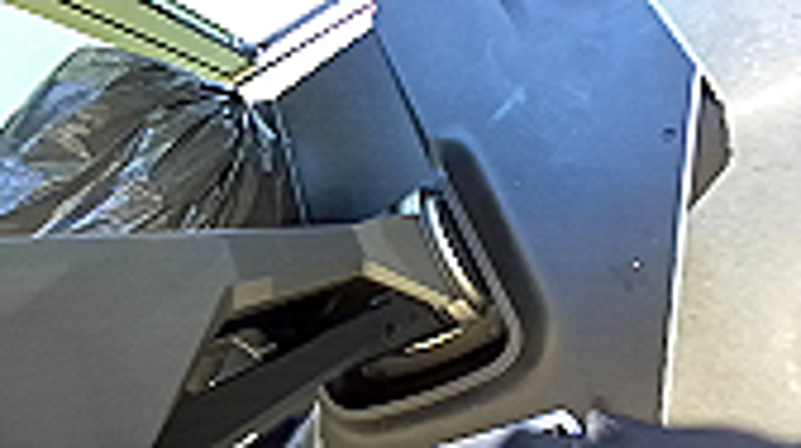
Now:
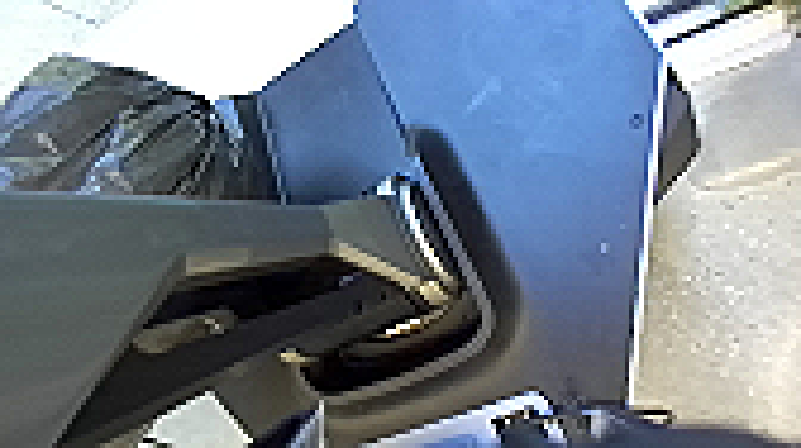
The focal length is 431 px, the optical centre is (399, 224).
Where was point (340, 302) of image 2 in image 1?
[373, 326]
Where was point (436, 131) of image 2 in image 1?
[459, 142]
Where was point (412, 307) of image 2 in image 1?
[440, 325]
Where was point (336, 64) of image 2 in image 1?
[355, 72]
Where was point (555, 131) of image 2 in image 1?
[583, 143]
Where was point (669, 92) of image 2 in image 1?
[703, 106]
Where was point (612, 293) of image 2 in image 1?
[643, 311]
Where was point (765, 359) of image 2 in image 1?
[793, 375]
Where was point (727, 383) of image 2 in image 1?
[753, 398]
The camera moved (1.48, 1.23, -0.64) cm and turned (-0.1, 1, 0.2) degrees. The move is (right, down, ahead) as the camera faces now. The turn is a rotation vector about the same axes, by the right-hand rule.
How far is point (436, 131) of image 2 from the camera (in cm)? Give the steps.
Same point in image 1: (459, 142)
Lens distortion: small
Corrected for the turn = (459, 142) rotated by (0.1, -1, -0.2) degrees = (451, 141)
Disparity in x = 451 - 436 = 15 px
Pixels from centre = 451 - 399 = 52 px
Depth = (focal length * move right - pixels from centre * move ahead) / disparity = (431 * 1.48 - 52 * (-0.64)) / 15 = (637.88 - (-33.28)) / 15 = 671.16 / 15 = 44.7 cm
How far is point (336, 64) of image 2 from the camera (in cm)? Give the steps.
Same point in image 1: (355, 72)
Lens distortion: small
Corrected for the turn = (355, 72) rotated by (0.1, -1, -0.2) degrees = (347, 71)
Disparity in x = 347 - 336 = 11 px
Pixels from centre = 347 - 399 = -52 px
Depth = (focal length * move right - pixels from centre * move ahead) / disparity = (431 * 1.48 - (-52) * (-0.64)) / 11 = (637.88 - 33.28) / 11 = 604.6 / 11 = 55.0 cm
